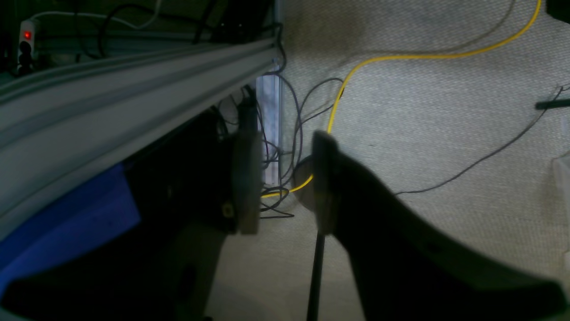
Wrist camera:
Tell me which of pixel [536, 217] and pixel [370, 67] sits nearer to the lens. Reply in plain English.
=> Pretty sure it's pixel [370, 67].
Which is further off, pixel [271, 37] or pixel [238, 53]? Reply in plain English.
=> The farther one is pixel [271, 37].
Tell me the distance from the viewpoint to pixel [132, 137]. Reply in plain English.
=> It's 6.9 in away.
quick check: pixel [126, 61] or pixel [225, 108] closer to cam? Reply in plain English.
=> It's pixel [126, 61].
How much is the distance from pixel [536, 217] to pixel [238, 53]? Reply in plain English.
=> Around 31.8 in.
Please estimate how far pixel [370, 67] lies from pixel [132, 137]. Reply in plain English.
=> roughly 19.3 in
